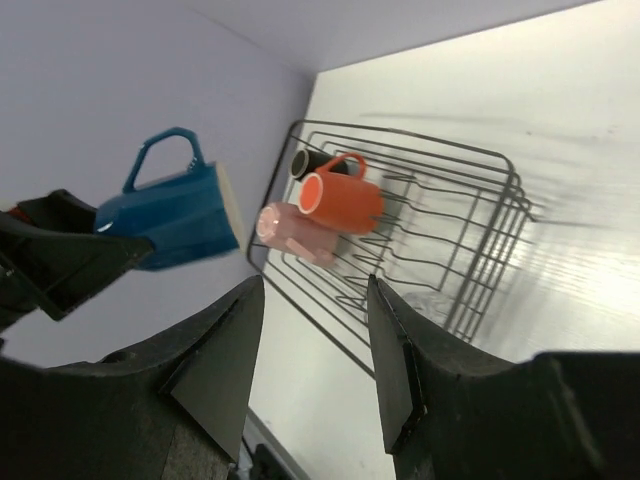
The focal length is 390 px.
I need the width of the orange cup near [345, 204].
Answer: I'd put it at 0.11 m.
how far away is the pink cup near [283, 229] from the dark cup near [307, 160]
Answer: roughly 0.11 m
